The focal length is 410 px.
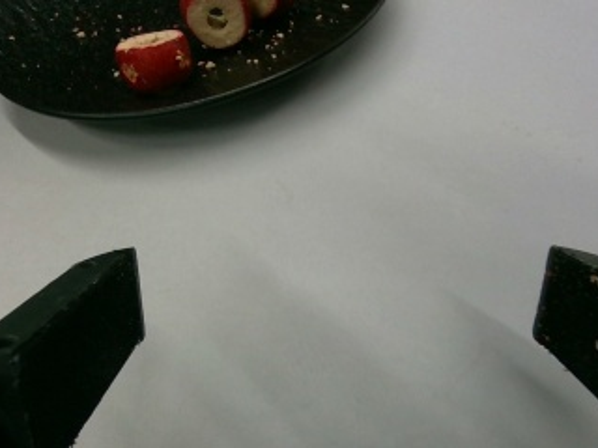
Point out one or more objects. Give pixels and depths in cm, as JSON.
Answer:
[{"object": "plate", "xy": [45, 47], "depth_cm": 19.4}]

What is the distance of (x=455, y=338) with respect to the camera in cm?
11.0

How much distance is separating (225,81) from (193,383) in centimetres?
11.0

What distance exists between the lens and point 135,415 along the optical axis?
0.109 m

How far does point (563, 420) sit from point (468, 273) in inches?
1.67

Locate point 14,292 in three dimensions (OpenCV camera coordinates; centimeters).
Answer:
(-9.6, 2.3, 13.6)

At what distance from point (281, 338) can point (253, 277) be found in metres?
0.022

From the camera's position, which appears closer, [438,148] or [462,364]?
[462,364]

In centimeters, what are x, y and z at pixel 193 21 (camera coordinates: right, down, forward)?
(-4.5, -8.7, 17.3)

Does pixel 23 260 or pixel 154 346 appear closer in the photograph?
pixel 154 346

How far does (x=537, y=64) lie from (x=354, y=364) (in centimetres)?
14.7

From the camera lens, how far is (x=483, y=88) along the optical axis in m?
0.164

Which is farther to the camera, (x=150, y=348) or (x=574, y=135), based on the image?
(x=574, y=135)

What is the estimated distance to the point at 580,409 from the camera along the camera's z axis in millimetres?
97

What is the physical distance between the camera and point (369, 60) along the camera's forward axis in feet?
0.602

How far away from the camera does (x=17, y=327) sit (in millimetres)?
58

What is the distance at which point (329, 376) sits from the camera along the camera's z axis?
0.109 metres

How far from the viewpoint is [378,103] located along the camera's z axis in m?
0.167
